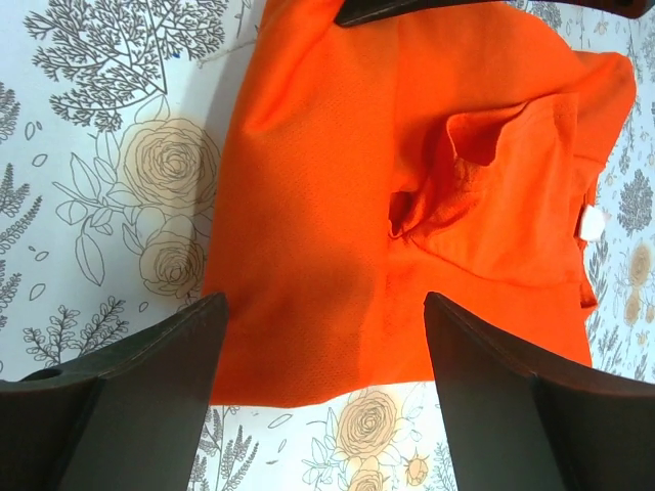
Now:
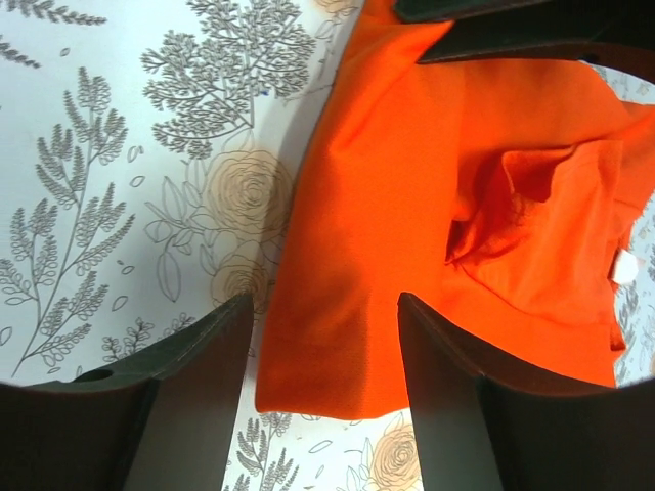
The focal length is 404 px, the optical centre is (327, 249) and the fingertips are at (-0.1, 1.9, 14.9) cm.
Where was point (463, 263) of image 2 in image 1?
[412, 235]
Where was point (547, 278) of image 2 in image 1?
[507, 243]
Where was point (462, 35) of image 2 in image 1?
out of view
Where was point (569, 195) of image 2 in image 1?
[525, 155]
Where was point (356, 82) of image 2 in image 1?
[269, 48]
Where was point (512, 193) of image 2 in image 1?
[455, 159]
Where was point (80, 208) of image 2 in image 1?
out of view
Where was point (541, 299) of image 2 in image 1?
[504, 264]
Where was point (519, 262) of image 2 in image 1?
[474, 229]
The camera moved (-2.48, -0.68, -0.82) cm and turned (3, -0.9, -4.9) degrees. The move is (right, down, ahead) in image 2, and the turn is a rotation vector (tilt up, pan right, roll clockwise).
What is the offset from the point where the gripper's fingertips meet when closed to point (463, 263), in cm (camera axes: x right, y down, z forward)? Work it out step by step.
In image 1: (412, 235)
Lens distortion: small
Without the rotation = (412, 235) rotated by (-3, 0.9, 4.9) degrees = (419, 264)
Parallax in x = 419 − 463 = -44 px
Pixels from centre = 419 − 327 = 92 px
Depth = (focal length × move right − pixels from centre × move ahead) ÷ parallax = (404 × (-2.48) − 92 × (-0.82)) ÷ (-44) = (-1001.92 − (-75.44)) ÷ (-44) = -926.48 ÷ (-44) = 21.1 cm
Right of the camera = (x − centre x) × depth ÷ focal length = (463 − 327) × 21.1 ÷ 404 = 7.1 cm
Down from the camera = (y − centre y) × depth ÷ focal length = (263 − 249) × 21.1 ÷ 404 = 0.7 cm
Offset = (right, down, depth) − fingertips = (7.1, 0.7, 21.1) − (-0.1, 1.9, 14.9) = (7.2, -1.2, 6.2) cm
Would the fingertips close on that exact spot? no
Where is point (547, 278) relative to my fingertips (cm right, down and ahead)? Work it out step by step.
In image 1: (507, 243)
Lens distortion: small
Without the rotation = (507, 243) rotated by (-3, 0.9, 4.9) degrees = (514, 280)
Parallax in x = 514 − 547 = -33 px
Pixels from centre = 514 − 327 = 187 px
Depth = (focal length × move right − pixels from centre × move ahead) ÷ parallax = (404 × (-2.48) − 187 × (-0.82)) ÷ (-33) = (-1001.92 − (-153.34)) ÷ (-33) = -848.58 ÷ (-33) = 25.7 cm
Right of the camera = (x − centre x) × depth ÷ focal length = (547 − 327) × 25.7 ÷ 404 = 14.0 cm
Down from the camera = (y − centre y) × depth ÷ focal length = (278 − 249) × 25.7 ÷ 404 = 1.8 cm
Offset = (right, down, depth) − fingertips = (14.0, 1.8, 25.7) − (-0.1, 1.9, 14.9) = (14.1, -0.1, 10.8) cm
Would the fingertips close on that exact spot? no
